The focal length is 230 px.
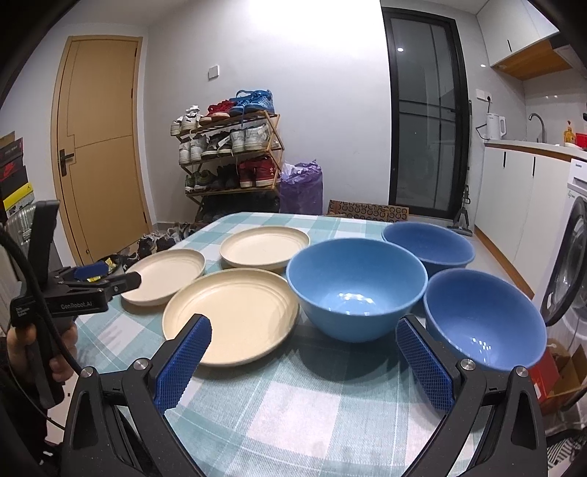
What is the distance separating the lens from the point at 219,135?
1.189 meters

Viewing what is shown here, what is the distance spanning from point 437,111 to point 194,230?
7.340 ft

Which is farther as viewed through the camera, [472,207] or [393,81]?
[472,207]

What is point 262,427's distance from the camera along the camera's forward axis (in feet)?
0.542

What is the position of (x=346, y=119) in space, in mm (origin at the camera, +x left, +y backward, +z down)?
(-246, -1126, -784)

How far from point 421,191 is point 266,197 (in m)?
1.375

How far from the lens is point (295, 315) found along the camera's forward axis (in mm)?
273

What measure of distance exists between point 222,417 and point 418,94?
7.274ft

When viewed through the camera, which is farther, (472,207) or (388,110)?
(472,207)

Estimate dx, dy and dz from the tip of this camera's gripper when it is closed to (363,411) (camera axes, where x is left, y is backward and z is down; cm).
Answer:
(-5.8, -4.8, 11.9)

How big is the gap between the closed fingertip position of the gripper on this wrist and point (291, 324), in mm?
142

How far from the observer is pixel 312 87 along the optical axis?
1078 millimetres

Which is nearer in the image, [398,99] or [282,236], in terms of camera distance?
[282,236]

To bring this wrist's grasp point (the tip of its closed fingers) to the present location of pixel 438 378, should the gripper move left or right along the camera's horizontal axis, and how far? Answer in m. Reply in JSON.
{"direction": "right", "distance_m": 0.049}

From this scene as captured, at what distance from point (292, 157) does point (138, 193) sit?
5.162ft

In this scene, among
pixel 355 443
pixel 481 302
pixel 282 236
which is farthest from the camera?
pixel 282 236

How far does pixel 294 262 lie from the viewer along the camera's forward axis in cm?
28.4

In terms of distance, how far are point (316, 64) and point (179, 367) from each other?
4.938 ft

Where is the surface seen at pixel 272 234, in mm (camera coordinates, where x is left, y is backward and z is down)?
(79, -557, -50)

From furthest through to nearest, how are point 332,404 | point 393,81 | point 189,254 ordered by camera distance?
point 393,81, point 189,254, point 332,404

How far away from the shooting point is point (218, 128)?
1305 millimetres

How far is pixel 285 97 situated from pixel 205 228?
103.8cm

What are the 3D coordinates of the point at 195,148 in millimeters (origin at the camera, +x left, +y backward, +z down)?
(659, -1141, -639)

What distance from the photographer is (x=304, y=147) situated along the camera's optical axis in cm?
127.6

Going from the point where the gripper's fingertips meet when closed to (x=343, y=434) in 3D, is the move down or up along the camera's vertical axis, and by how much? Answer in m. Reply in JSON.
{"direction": "down", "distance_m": 0.131}

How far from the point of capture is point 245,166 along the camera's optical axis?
114.9 centimetres

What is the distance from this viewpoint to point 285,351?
0.255m
